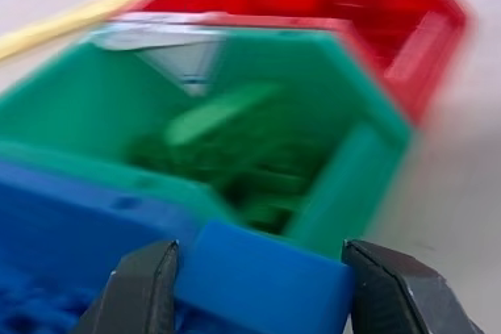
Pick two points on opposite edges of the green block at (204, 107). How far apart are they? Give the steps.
Physical size ≈ 17.8 cm
Opposite edges: (47, 62), (397, 164)
Apparent size = √((397 − 47)² + (164 − 62)²) = 365 px
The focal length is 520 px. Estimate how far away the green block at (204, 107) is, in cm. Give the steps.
Depth = focal length × physical size / apparent size = 520 × 17.8 / 365 = 25.4 cm
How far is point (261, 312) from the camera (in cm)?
9.1
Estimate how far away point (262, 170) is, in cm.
24.8
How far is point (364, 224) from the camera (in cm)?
21.7
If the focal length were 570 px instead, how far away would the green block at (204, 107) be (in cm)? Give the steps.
Depth = focal length × physical size / apparent size = 570 × 17.8 / 365 = 27.8 cm
